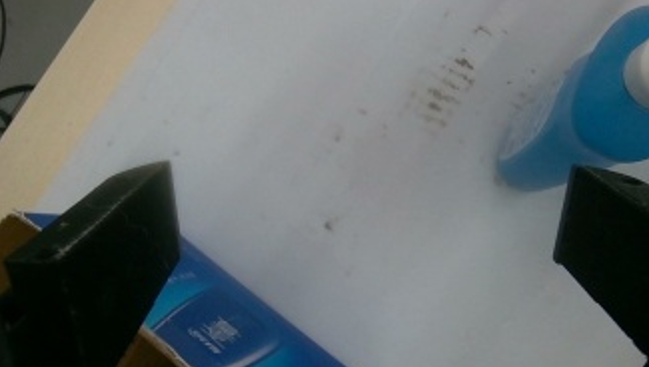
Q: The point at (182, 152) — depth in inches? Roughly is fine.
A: 16 inches
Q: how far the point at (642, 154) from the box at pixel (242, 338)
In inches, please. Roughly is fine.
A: 10 inches
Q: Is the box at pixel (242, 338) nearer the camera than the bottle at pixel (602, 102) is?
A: no
